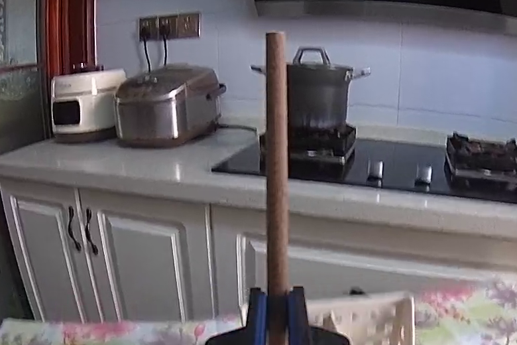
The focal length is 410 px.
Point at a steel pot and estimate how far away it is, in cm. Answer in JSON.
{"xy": [317, 88], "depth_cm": 92.1}
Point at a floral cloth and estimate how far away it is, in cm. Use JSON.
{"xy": [476, 334], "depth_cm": 50.6}
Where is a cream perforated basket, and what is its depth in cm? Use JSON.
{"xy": [376, 325], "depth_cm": 35.1}
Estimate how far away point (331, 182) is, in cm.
82.1
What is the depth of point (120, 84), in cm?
120.7
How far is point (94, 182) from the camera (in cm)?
91.2
